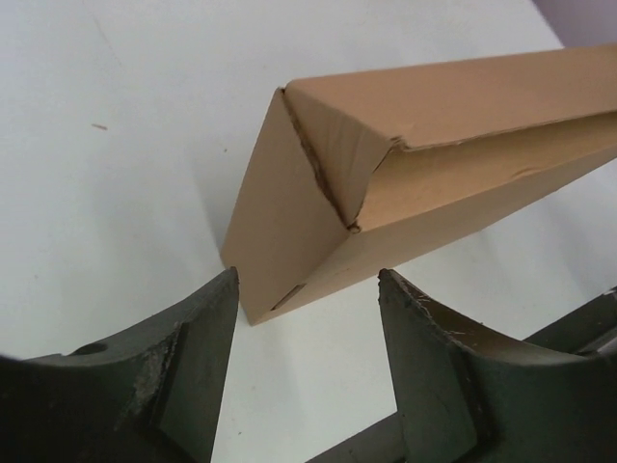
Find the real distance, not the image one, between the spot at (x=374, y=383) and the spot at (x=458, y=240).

They're about 0.170 metres apart.

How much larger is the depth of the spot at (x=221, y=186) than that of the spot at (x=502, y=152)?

0.150 metres, approximately.

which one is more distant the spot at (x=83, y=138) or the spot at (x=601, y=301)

The spot at (x=601, y=301), by depth.

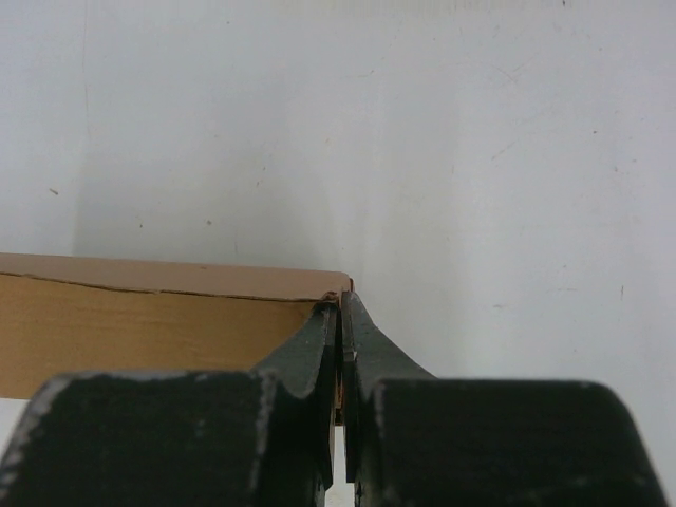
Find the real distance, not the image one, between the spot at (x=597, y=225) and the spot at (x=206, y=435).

They're about 0.401 metres apart.

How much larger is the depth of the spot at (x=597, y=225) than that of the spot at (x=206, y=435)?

0.325 metres, approximately.

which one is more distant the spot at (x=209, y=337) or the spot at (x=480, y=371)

The spot at (x=480, y=371), by depth.

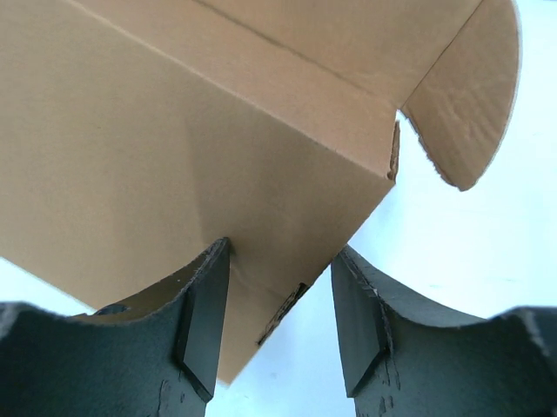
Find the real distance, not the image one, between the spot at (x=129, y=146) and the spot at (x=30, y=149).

They're about 0.053 metres apart.

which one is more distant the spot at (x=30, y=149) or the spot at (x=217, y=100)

The spot at (x=30, y=149), by depth.

